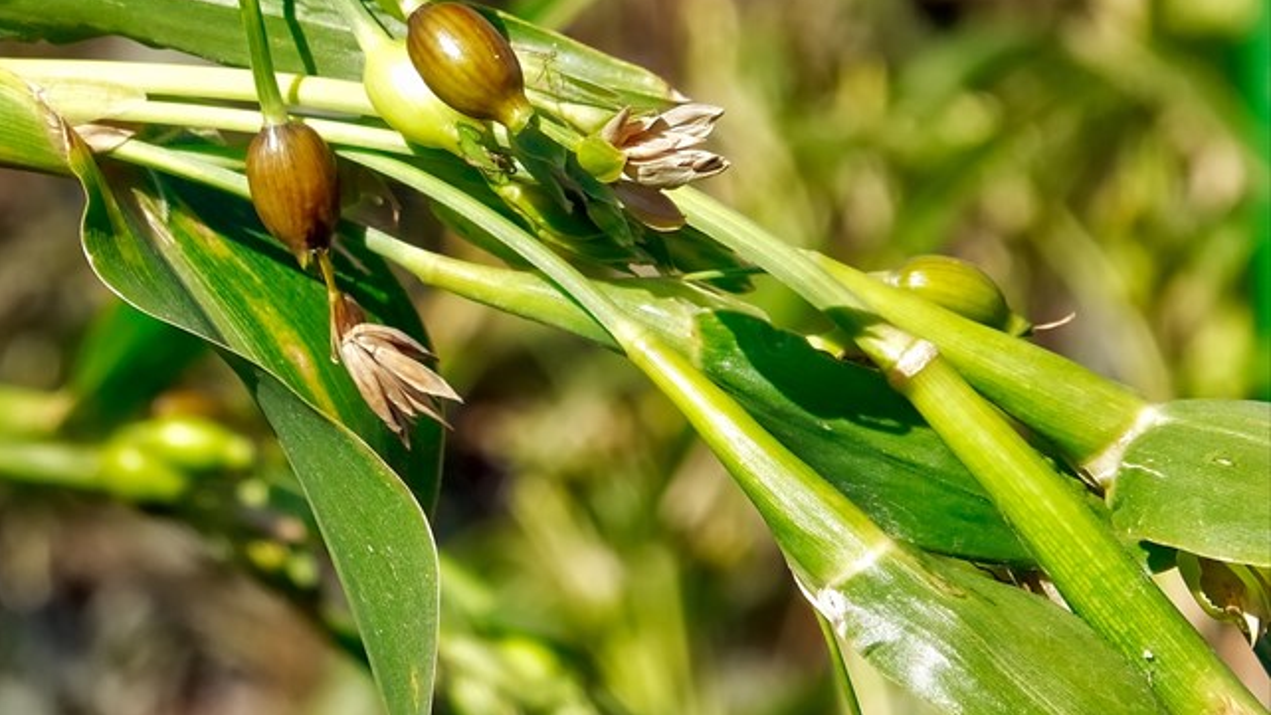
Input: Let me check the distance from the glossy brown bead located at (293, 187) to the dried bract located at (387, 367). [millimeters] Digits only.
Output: 15
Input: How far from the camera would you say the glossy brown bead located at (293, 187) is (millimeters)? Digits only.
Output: 184
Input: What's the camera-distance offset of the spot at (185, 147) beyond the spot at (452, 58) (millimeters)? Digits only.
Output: 31
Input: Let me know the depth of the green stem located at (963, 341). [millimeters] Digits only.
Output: 185
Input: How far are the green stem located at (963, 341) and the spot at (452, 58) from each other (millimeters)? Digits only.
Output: 43
